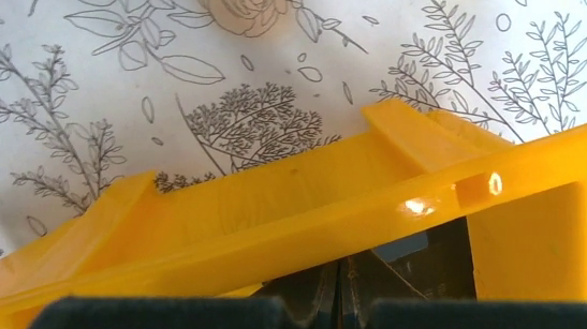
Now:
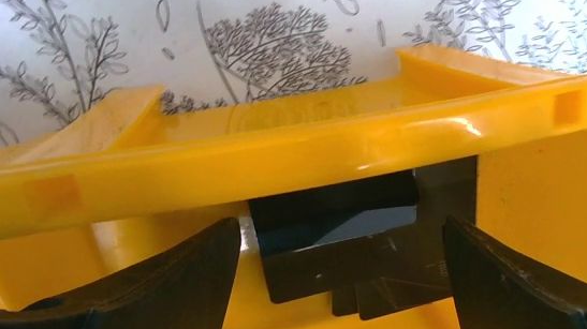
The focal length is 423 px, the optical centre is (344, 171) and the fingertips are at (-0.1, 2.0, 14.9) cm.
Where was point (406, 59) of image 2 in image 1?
[369, 119]
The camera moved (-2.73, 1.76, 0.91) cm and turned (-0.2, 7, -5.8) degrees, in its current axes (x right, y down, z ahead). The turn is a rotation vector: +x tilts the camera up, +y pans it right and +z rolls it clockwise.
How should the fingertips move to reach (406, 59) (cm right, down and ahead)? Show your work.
In image 1: (369, 119)
Lens distortion: small
Corrected for the turn = (369, 119) rotated by (0.2, -7, 5.8) degrees = (323, 118)
Disparity in x = 323 - 406 = -83 px
Pixels from centre = 323 - 344 = -21 px
Depth = (focal length * move right - pixels from centre * move ahead) / disparity = (423 * (-2.73) - (-21) * 0.91) / (-83) = (-1154.79 - (-19.11)) / (-83) = -1135.68 / (-83) = 13.7 cm
Right of the camera = (x - centre x) * depth / focal length = (406 - 344) * 13.7 / 423 = 2.0 cm
Down from the camera = (y - centre y) * depth / focal length = (59 - 171) * 13.7 / 423 = -3.6 cm
Offset = (right, down, depth) - fingertips = (2.0, -3.6, 13.7) - (-0.1, 2.0, 14.9) = (2.1, -5.6, -1.2) cm
Between the fingers? no
